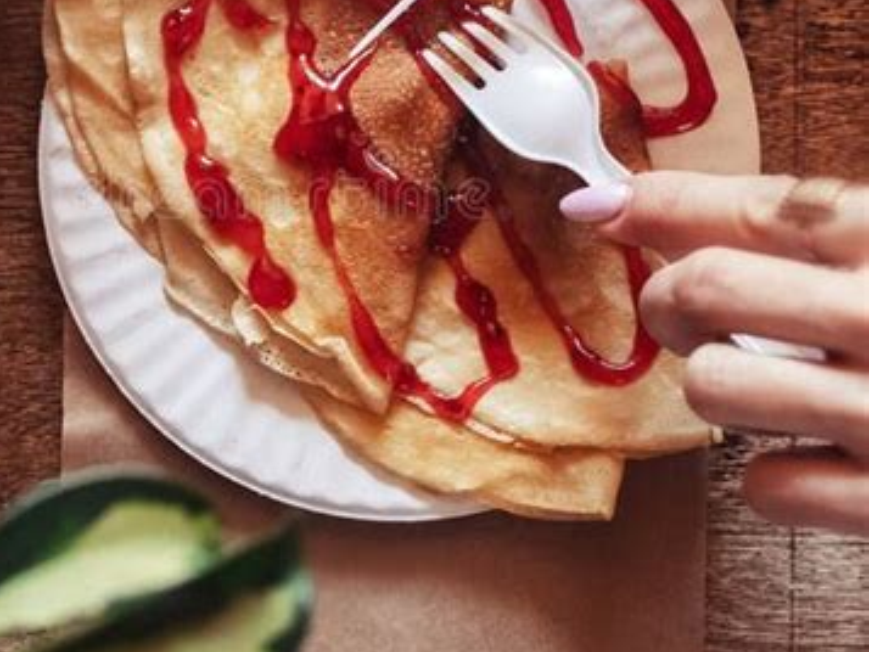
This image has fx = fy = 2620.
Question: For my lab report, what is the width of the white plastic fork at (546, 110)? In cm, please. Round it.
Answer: 3 centimeters

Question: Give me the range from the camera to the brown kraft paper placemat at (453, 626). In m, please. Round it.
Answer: 0.72 meters

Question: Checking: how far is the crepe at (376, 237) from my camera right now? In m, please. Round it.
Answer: 0.71 meters

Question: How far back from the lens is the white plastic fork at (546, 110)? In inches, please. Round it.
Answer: 28 inches

